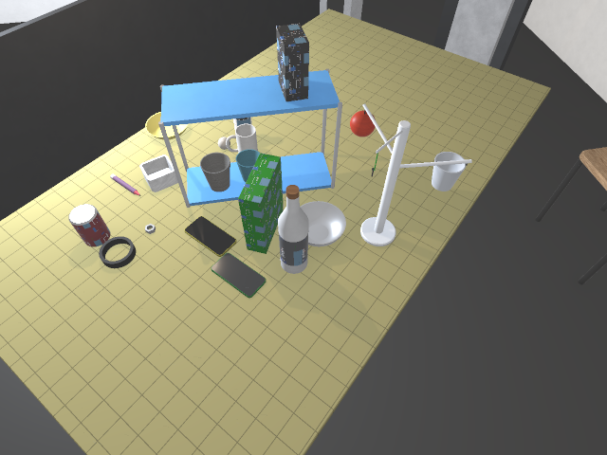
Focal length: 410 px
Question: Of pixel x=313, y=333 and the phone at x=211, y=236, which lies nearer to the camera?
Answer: pixel x=313, y=333

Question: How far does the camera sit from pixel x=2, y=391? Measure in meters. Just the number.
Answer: 1.627

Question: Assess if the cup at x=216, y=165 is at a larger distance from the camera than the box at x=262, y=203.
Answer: yes

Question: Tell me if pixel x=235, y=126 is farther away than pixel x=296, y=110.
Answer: yes

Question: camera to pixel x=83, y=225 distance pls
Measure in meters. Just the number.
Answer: 1.112

